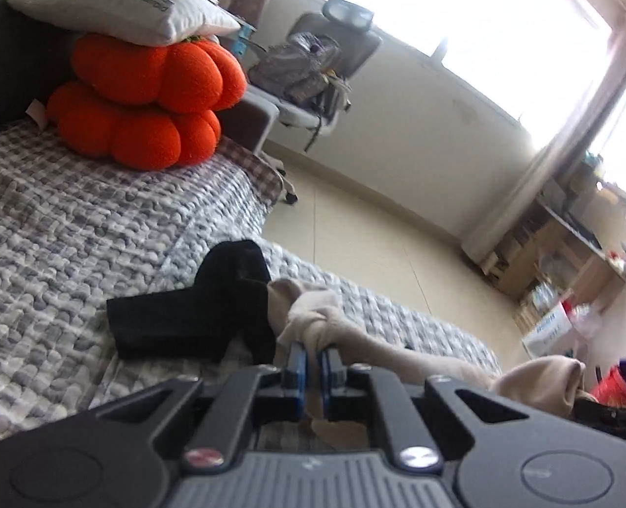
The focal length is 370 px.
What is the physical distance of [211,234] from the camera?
0.51 m

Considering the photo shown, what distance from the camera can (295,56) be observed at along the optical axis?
154.1 cm

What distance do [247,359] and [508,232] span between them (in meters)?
2.62

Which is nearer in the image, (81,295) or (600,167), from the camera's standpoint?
(81,295)

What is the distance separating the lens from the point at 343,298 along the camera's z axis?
0.54 m

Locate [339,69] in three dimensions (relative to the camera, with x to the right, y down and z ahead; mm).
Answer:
(133, -932, 1684)

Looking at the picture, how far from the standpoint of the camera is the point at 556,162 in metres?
2.15

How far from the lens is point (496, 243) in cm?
243.9

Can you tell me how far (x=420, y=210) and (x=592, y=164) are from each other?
4.905ft

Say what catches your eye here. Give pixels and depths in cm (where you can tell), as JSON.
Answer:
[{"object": "beige garment", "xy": [315, 311]}, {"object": "office chair", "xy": [356, 51], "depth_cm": 166.2}, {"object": "black garment", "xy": [197, 311], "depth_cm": 35.4}, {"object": "white pillow", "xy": [124, 8], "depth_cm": 42.6}, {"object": "grey-and-white quilted cover", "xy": [45, 233], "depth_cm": 36.7}]

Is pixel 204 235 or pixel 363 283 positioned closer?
pixel 204 235

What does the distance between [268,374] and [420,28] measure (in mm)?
2586

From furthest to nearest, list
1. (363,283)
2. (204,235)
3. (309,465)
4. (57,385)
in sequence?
(363,283), (204,235), (57,385), (309,465)

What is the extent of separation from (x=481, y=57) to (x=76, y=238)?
103.91 inches

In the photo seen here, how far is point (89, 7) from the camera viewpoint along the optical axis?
41.6 centimetres

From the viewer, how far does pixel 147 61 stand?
50.4 cm

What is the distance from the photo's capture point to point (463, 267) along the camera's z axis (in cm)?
244.4

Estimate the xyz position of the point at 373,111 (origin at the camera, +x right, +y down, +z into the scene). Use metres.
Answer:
(0.400, -0.949, 2.293)
